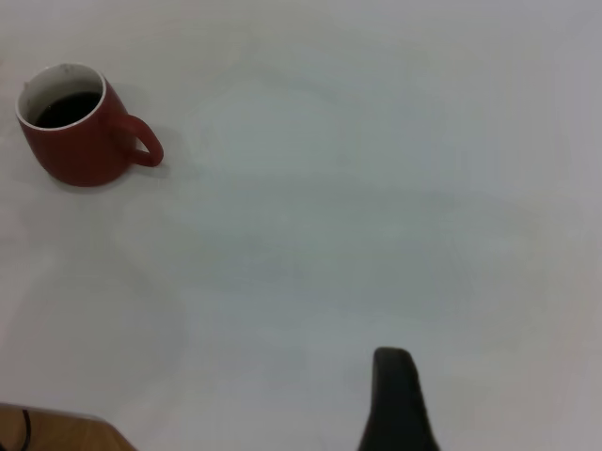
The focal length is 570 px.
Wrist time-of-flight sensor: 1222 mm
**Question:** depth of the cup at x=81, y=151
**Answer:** 530 mm.

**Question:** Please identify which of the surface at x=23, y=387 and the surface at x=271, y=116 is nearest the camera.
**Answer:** The surface at x=23, y=387.

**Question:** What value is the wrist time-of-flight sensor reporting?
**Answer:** The wrist time-of-flight sensor reads 1222 mm.

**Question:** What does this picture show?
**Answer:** A dark red mug with a white interior sits on a pale, smooth surface, with a dark gripper part visible at the bottom edge.

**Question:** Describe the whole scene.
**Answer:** A pale, mostly bare surface fills most of the view, with a dark red mug near the upper left. A black object, likely part of the gripper, reaches in from the bottom edge. Something brown can be seen in the bottom left corner, beyond the edge of the surface.

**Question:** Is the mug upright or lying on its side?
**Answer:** Upright

